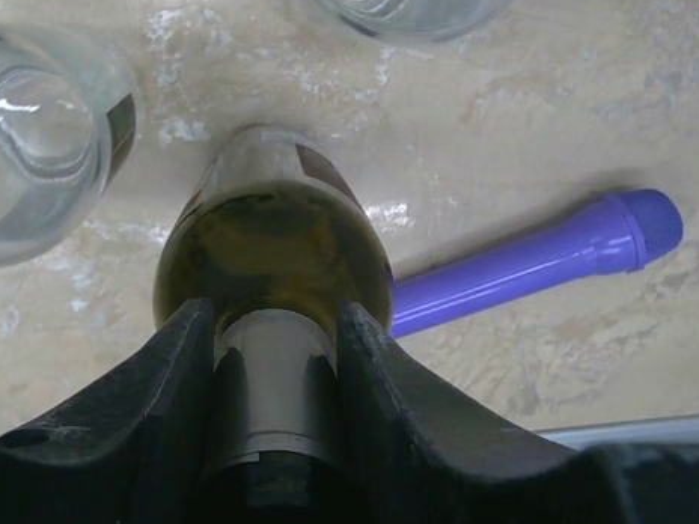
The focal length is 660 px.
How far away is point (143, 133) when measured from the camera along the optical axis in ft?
1.19

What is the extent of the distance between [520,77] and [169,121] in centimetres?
20.8

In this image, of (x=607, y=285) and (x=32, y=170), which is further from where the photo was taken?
(x=607, y=285)

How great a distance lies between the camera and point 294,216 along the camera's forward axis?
0.18 metres

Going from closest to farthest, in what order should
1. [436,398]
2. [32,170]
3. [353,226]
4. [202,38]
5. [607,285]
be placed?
[436,398]
[353,226]
[32,170]
[202,38]
[607,285]

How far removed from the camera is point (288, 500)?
0.339 ft

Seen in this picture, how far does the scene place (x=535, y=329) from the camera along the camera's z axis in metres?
0.46

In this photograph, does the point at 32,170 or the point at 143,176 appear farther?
the point at 143,176

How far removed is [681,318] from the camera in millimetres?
475

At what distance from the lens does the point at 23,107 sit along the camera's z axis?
209 millimetres

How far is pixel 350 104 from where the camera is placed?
1.249ft

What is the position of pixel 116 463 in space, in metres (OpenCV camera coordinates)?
(-0.025, 0.021, 0.068)

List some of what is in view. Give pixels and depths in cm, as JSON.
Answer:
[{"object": "bottle", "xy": [273, 243], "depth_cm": 17.7}]

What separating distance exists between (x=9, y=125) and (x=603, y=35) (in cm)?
33.6

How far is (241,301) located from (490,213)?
28.2 cm

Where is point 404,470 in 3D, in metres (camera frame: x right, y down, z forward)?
(0.007, 0.026, 0.084)

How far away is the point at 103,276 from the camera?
0.39 metres

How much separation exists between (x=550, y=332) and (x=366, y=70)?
21.8 centimetres
